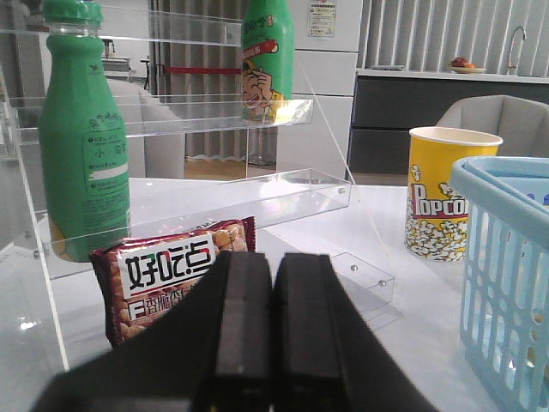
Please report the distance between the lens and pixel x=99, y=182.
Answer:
339 mm.
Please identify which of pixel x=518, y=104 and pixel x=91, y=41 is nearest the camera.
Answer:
Pixel x=91, y=41.
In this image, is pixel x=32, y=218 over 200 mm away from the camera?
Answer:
Yep.
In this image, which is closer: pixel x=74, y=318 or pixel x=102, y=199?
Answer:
Pixel x=102, y=199.
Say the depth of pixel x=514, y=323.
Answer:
323 mm.
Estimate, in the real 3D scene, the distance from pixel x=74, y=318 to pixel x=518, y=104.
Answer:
1712 mm.
